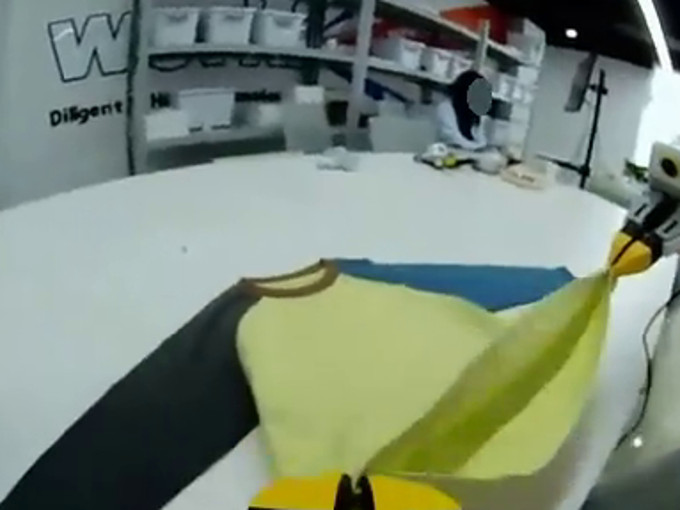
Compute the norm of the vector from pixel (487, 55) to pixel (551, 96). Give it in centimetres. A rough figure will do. 143 cm.
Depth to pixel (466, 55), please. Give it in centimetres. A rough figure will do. 359 cm.
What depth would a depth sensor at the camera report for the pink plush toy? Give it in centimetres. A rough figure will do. Not in frame.
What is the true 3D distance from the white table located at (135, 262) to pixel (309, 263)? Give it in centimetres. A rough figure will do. 27 cm.
